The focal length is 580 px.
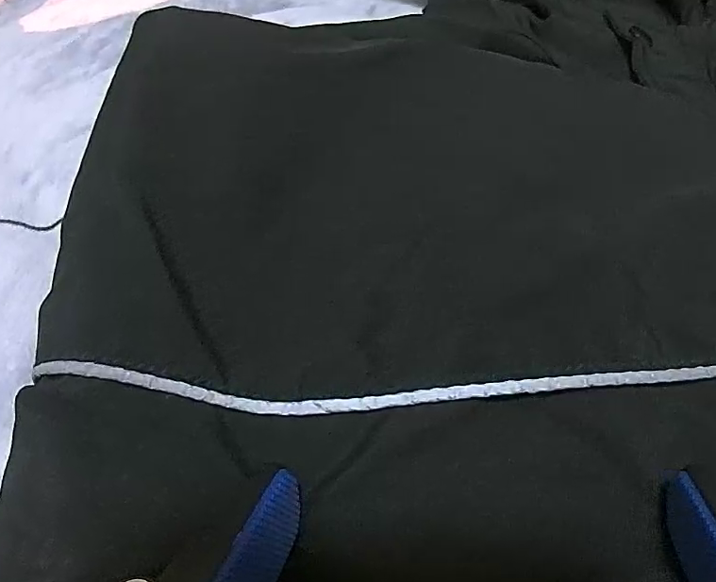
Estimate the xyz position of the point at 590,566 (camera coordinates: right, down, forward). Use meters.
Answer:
(0.040, 0.050, 0.091)

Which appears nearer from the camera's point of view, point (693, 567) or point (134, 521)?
point (693, 567)

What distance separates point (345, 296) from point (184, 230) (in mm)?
46

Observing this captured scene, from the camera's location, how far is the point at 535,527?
9.8cm

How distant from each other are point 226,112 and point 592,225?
0.11 m

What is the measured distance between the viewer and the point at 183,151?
158mm

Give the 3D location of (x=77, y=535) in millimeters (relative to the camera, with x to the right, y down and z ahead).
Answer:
(-60, 48, 102)

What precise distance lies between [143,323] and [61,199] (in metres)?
0.12

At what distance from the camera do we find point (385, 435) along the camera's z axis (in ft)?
0.38

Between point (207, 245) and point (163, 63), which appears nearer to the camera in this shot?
point (207, 245)

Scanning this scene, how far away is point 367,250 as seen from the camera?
140mm

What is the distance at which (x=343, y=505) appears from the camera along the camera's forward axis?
10.6 centimetres

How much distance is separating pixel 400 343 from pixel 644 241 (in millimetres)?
70

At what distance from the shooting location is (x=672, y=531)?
0.297 ft

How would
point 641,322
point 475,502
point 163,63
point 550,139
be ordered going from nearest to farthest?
point 475,502
point 641,322
point 550,139
point 163,63

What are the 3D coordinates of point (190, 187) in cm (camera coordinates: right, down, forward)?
(-4.6, -2.8, 15.2)

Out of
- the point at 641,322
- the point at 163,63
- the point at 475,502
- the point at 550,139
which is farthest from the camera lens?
the point at 163,63

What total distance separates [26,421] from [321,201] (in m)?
0.09

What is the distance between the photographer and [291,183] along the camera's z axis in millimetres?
152

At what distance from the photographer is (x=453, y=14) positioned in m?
0.25

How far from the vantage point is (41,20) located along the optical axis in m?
0.38

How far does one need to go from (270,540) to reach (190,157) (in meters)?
0.11

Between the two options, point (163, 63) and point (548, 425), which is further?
point (163, 63)
